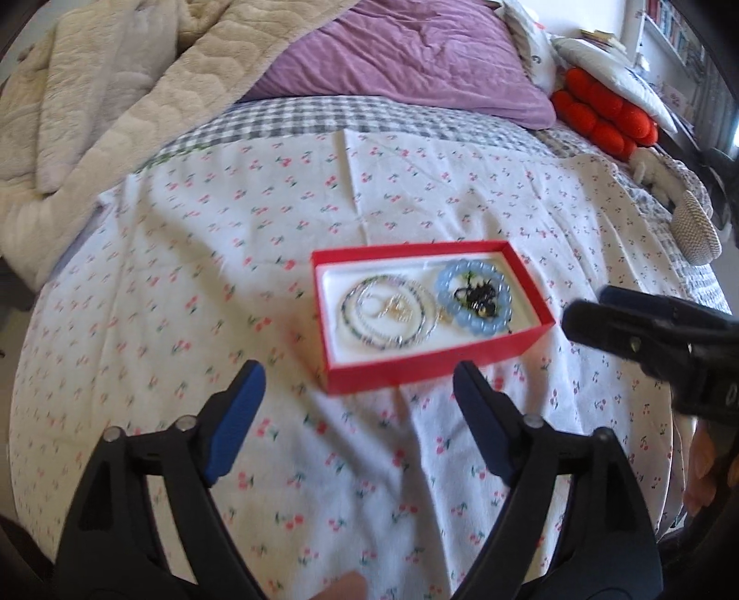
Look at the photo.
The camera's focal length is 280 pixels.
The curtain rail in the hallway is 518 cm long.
**So how far away from us is the spot at (416, 228) in this picture? In mm, please.**
290 mm

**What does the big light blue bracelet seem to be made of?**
It seems to be made of round, translucent beads, perhaps glass or stone.

**For this image, is the red box near (430, 365) less than 90 mm away from the camera?**
no

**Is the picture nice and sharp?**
No, it looks somewhat soft and blurry.

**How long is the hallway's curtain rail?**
518 cm

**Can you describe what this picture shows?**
An open red box with a white interior holding bracelets and other jewelry sits on a cherry-patterned cloth on a bed, with black gripper jaws in the foreground.

